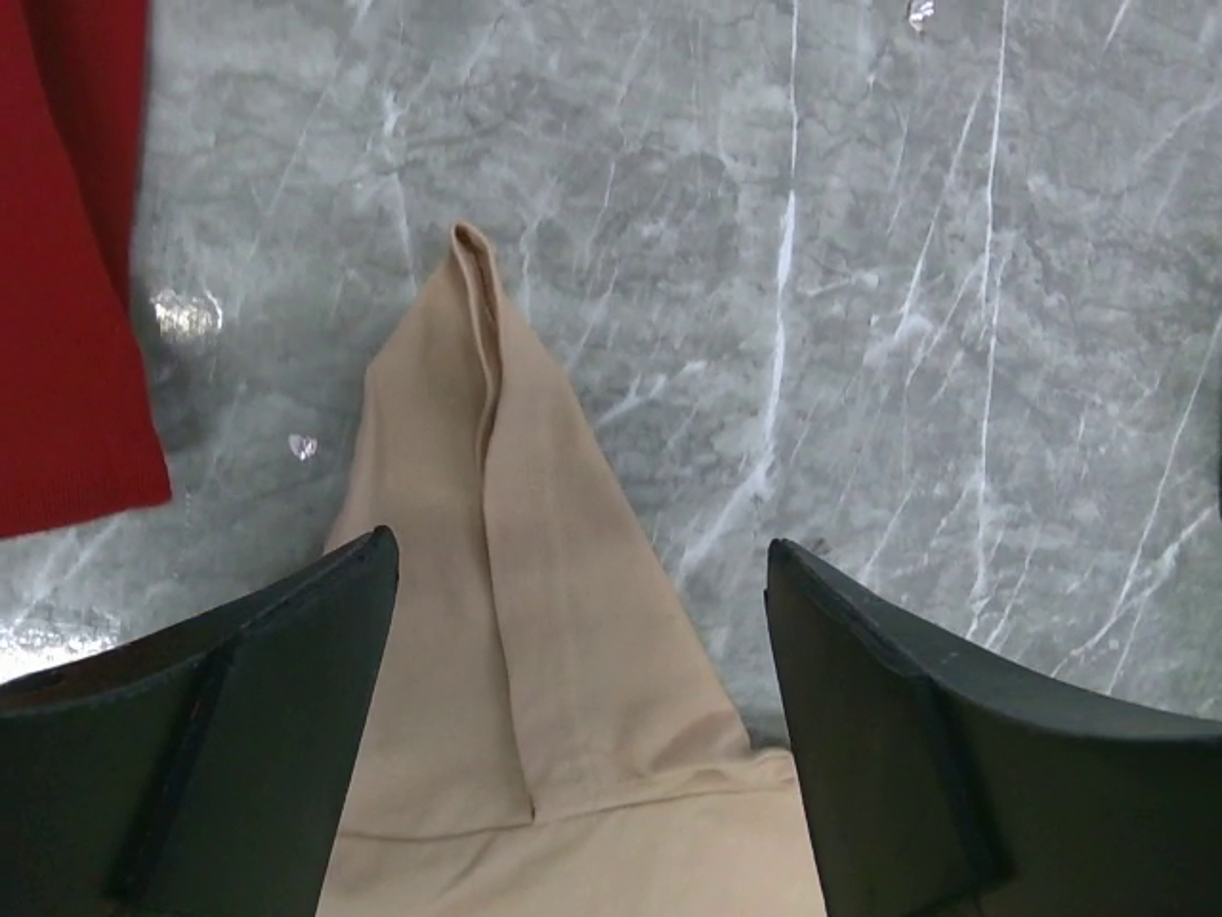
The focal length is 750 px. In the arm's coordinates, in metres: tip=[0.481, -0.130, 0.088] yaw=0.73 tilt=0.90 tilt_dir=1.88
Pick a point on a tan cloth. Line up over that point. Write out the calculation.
Tan cloth: at (558, 763)
Going straight down, the gripper lands at: (474, 505)
Gap right in the image ~ 0.027 m
Gap up in the image ~ -0.083 m
Image right, in the arm's axes = (cos(yaw), sin(yaw)) = (cos(0.73), sin(0.73)) = (0.745, 0.667)
Image up, in the arm's axes = (-sin(yaw), cos(yaw)) = (-0.667, 0.745)
Move = gap right * image right + gap up * image up = 0.027 * (0.745, 0.667) + (-0.083) * (-0.667, 0.745) = (0.075, -0.044) m
Target = tip + move = (0.481, -0.130) + (0.075, -0.044) = (0.556, -0.174) m
Length of the move = sqrt(0.075**2 + (-0.044)**2) = 0.087 m
Lined up before moving (within 0.02 m)? 0.087 >= 0.02, so no
